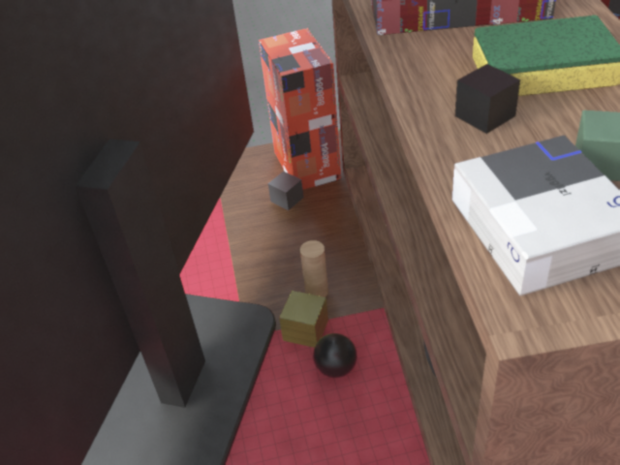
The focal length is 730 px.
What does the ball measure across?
0.041 meters
